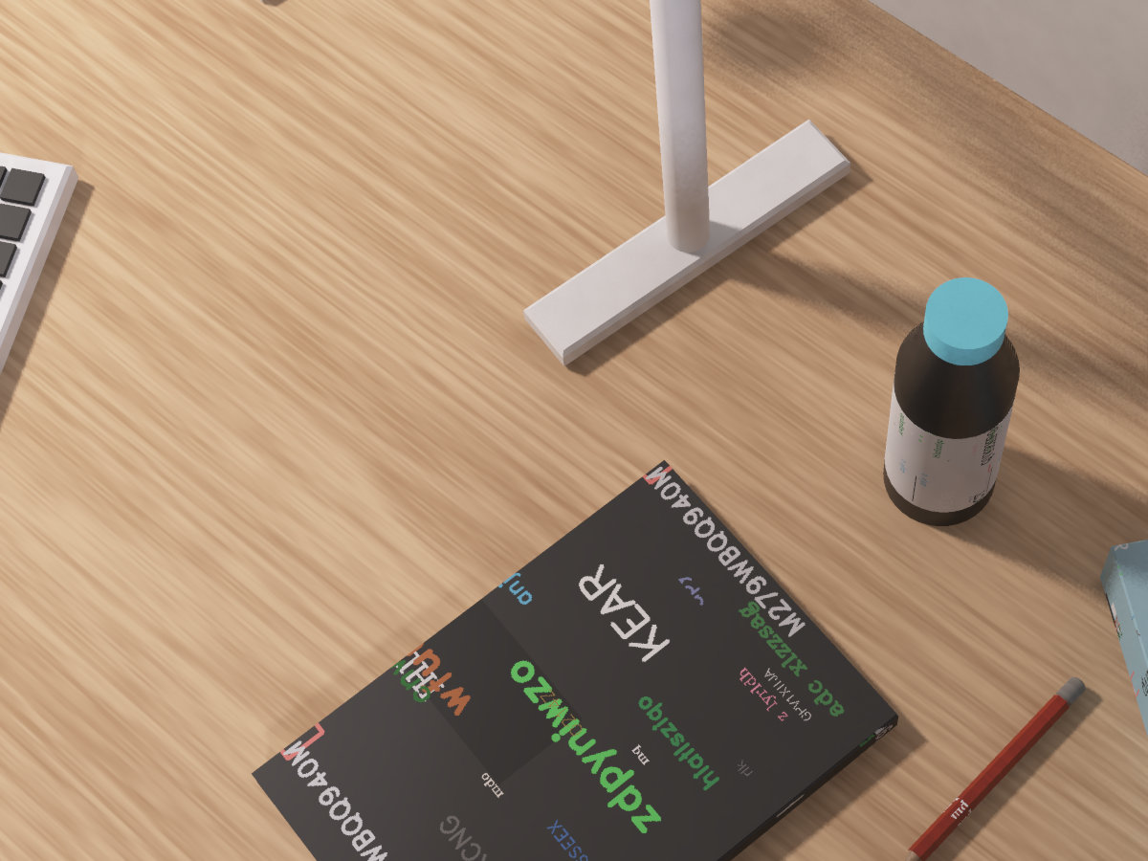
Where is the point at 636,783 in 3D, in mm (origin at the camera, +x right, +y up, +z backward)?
(25, -140, -900)

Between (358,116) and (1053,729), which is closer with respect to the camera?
(1053,729)

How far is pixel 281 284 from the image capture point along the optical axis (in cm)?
102.5

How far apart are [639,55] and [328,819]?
0.390 meters

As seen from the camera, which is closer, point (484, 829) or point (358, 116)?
point (484, 829)

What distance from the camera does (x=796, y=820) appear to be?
90.1cm

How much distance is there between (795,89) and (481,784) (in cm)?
36.1

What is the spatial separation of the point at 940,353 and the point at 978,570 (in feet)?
0.460

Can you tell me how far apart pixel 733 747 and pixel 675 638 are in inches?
2.04

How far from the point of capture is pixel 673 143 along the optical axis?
0.925 metres

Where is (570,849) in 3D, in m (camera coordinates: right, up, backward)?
(-0.001, -0.165, -0.891)

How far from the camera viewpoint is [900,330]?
3.254 feet

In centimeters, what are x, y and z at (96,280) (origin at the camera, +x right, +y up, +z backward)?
(-21.8, 6.8, -103.4)

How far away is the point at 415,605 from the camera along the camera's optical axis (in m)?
0.953

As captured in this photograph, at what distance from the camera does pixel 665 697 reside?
0.915m

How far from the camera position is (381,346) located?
1.008 meters

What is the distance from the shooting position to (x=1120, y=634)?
0.918 meters

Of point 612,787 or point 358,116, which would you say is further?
point 358,116

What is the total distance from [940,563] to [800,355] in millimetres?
114

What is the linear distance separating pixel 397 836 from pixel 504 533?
14.0 centimetres

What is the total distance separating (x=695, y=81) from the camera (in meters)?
0.888
